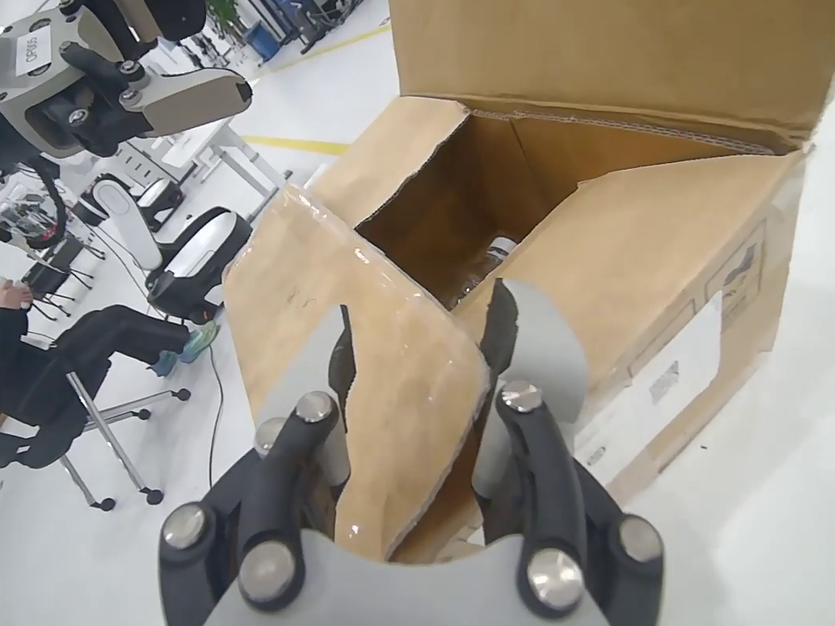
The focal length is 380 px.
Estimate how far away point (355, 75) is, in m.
3.007
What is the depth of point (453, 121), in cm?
25.4
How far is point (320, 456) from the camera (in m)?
0.078
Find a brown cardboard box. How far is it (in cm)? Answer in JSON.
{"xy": [619, 85], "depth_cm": 17.3}
